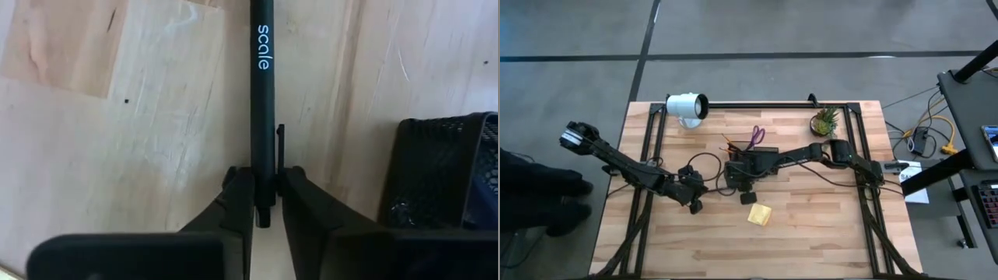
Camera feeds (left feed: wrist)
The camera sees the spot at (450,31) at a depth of ten centimetres.
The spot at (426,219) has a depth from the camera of eight centimetres.
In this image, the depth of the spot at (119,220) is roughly nine centimetres.
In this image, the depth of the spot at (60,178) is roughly nine centimetres.
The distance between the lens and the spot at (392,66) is ten centimetres.
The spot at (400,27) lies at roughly ten centimetres from the camera.
